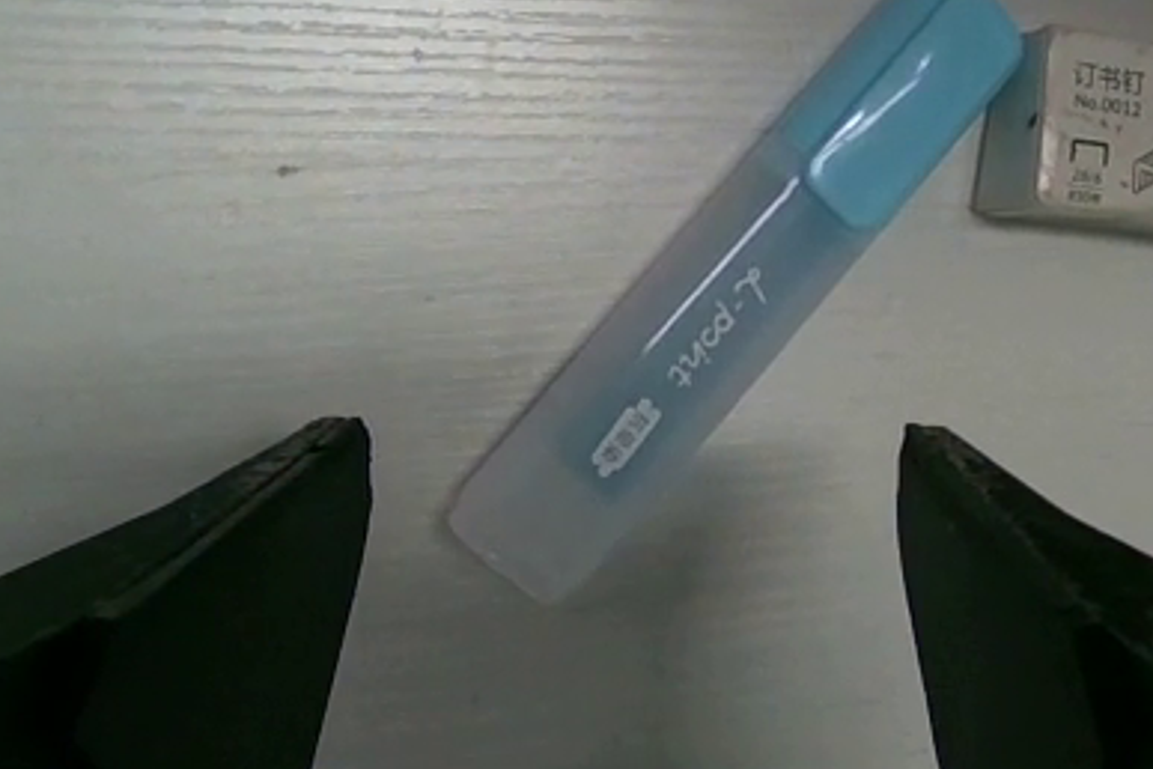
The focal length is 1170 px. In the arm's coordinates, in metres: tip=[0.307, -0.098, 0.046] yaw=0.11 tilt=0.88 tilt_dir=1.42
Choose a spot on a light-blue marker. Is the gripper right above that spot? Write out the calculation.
Light-blue marker: pixel (615, 427)
Going straight down, the gripper lands at: (568, 415)
Gap right in the picture ~ 0.008 m
Gap up in the picture ~ -0.003 m
Picture right, in the arm's axes = (cos(yaw), sin(yaw)) = (cos(0.11), sin(0.11)) = (0.994, 0.110)
Picture up, in the arm's axes = (-sin(yaw), cos(yaw)) = (-0.110, 0.994)
Move = gap right * picture right + gap up * picture up = 0.008 * (0.994, 0.110) + (-0.003) * (-0.110, 0.994) = (0.008, -0.002) m
New position = tip + move = (0.307, -0.098) + (0.008, -0.002) = (0.315, -0.100) m
Distance to move = sqrt(0.008**2 + (-0.002)**2) = 0.008 m
Lined up (within 0.02 m)? 0.008 < 0.02, so yes
